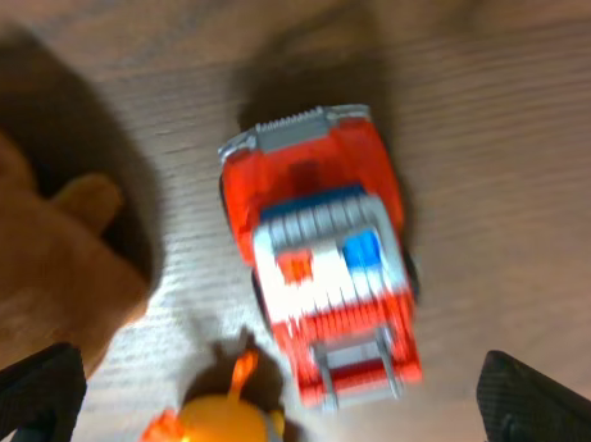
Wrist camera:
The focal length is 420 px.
[INFO] planar gripper move to the yellow-orange toy: left by 0.025 m / down by 0.090 m
[INFO] the red toy truck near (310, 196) from gripper fingertips: 0.054 m
[INFO] the yellow-orange toy along-axis offset from fingertips: 0.061 m
